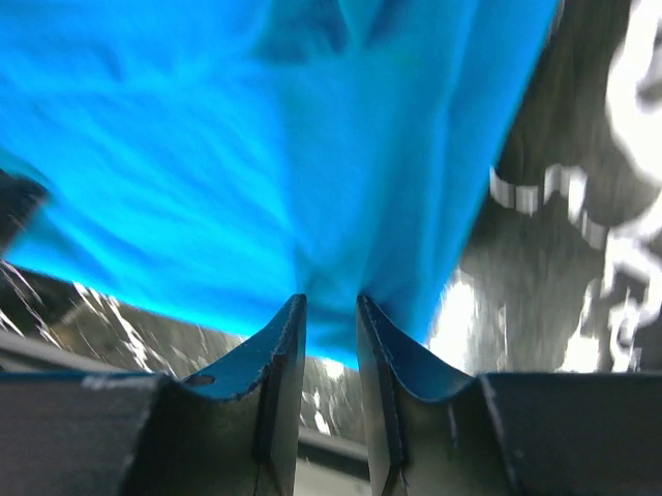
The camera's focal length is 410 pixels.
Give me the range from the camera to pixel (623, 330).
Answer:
about 0.126 metres
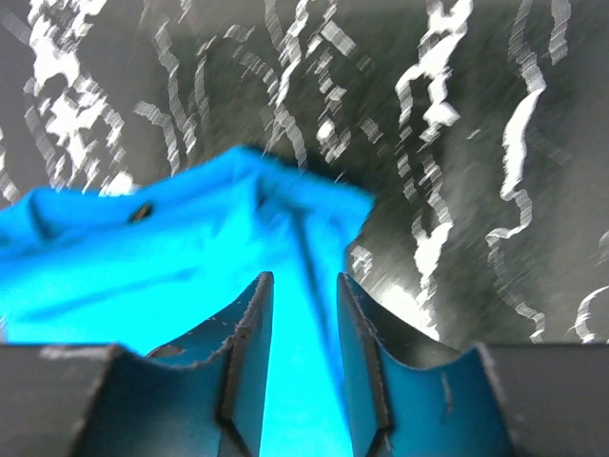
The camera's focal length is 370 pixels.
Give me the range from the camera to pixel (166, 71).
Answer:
about 0.206 metres
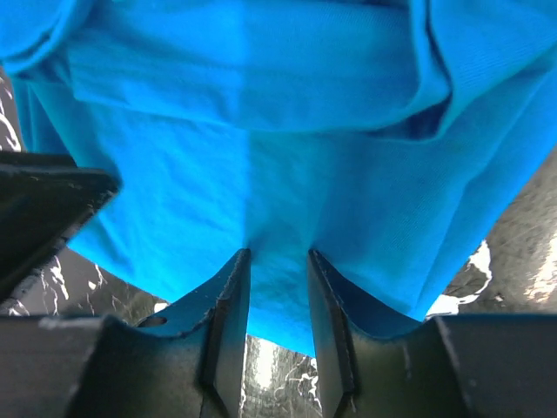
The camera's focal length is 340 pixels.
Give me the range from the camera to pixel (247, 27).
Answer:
about 0.103 metres
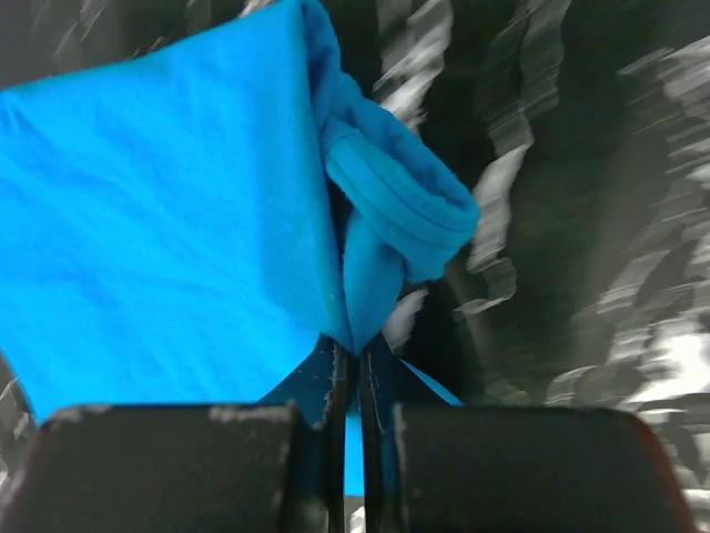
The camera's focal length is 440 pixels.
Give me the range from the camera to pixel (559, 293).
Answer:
about 0.188 metres
